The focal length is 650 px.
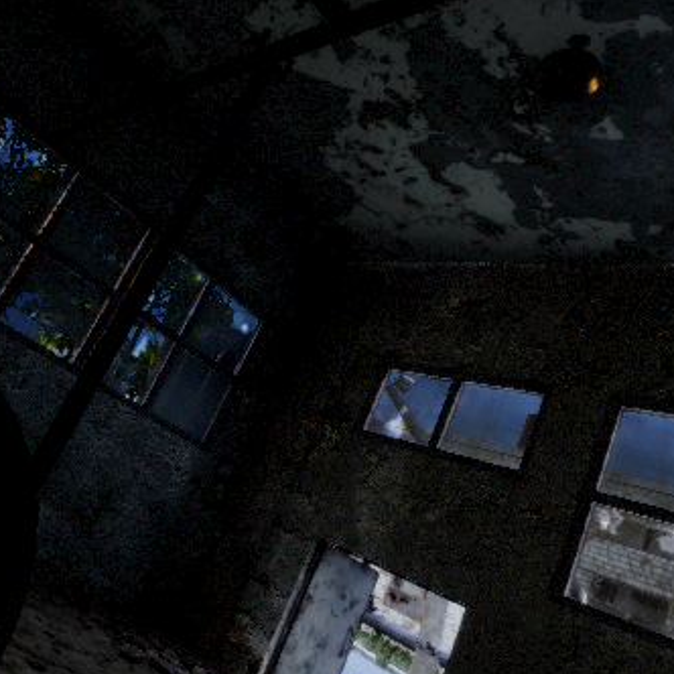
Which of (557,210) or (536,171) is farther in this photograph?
(557,210)

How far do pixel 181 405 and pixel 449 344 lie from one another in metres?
5.06

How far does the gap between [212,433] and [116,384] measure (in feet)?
20.5

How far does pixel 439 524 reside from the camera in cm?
860

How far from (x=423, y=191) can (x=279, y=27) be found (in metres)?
3.08

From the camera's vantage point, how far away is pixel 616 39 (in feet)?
19.8

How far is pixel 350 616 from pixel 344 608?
0.18 meters

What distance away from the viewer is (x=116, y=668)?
21.8 feet

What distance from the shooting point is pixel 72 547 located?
8.60 metres

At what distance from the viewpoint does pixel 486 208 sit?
9051mm

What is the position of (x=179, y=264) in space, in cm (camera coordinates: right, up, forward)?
(-418, 191, 1665)

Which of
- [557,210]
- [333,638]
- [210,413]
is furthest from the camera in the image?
[210,413]

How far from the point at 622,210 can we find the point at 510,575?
4.38 meters

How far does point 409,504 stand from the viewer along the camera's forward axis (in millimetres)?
8979

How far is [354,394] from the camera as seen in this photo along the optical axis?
34.4ft

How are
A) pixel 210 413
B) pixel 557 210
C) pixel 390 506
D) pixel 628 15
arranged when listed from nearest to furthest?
pixel 628 15 < pixel 557 210 < pixel 390 506 < pixel 210 413

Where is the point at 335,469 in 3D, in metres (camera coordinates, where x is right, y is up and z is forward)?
(-0.07, -1.97, 9.94)

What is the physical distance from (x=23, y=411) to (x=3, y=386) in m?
0.43

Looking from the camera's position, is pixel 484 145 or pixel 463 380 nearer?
pixel 484 145

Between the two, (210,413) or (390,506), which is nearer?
(390,506)

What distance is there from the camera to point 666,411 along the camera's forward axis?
7.89m

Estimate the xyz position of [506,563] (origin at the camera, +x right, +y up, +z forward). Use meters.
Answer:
(1.86, -2.56, 7.93)

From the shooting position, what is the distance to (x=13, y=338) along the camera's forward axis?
7748mm
